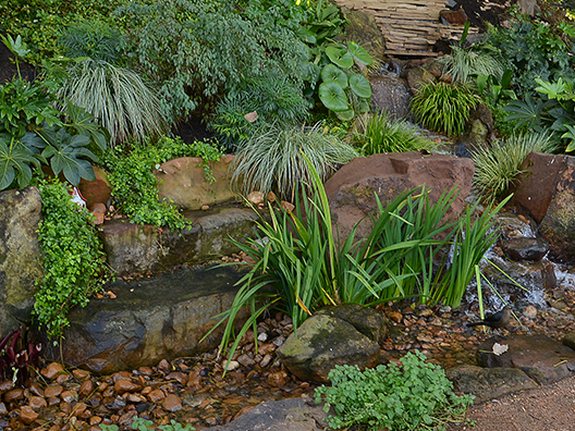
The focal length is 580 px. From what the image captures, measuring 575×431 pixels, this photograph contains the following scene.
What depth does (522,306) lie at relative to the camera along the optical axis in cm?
391

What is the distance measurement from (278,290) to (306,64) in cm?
238

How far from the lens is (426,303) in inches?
150

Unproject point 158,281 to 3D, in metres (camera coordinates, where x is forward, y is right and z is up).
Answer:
(3.66, -0.79, -0.41)

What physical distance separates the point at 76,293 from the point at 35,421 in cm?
76

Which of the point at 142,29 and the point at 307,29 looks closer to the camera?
the point at 142,29

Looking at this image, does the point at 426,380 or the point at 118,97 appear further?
the point at 118,97

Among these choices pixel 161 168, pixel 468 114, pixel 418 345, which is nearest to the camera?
pixel 418 345

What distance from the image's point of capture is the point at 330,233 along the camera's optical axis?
11.3 feet

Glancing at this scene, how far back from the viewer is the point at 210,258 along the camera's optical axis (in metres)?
4.01

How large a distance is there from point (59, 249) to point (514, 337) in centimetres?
272

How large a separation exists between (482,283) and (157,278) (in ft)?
7.24

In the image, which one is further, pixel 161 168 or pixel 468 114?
pixel 468 114

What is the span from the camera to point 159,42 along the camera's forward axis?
4.59m

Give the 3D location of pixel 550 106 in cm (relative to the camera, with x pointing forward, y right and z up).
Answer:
(580, 267, 111)

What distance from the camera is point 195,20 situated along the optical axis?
185 inches

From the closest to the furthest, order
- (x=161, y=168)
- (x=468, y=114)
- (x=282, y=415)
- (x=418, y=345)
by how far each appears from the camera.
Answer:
(x=282, y=415), (x=418, y=345), (x=161, y=168), (x=468, y=114)

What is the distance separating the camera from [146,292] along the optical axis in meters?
3.51

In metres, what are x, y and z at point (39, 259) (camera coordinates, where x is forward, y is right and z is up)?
(3.36, -1.38, -0.25)

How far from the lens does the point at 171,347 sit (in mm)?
3344

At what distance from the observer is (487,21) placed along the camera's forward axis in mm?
8352

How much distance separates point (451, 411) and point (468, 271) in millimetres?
1229

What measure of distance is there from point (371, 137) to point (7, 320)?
326 centimetres
